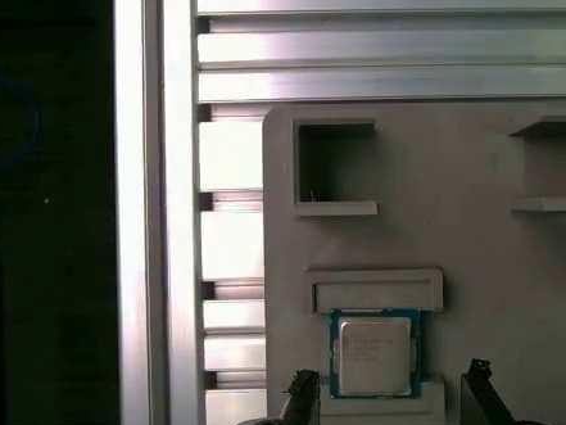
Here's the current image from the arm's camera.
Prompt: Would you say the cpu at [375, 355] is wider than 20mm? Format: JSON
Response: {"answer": true}

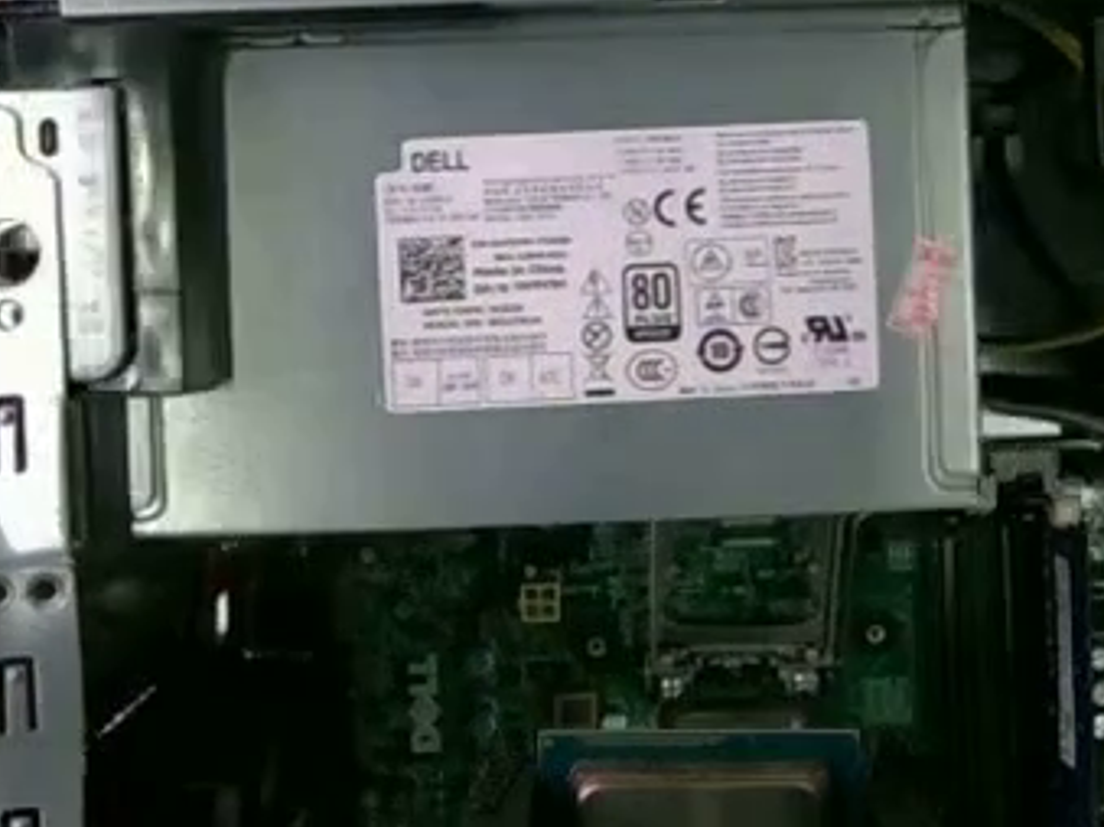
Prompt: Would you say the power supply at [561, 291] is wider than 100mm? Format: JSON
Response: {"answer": false}

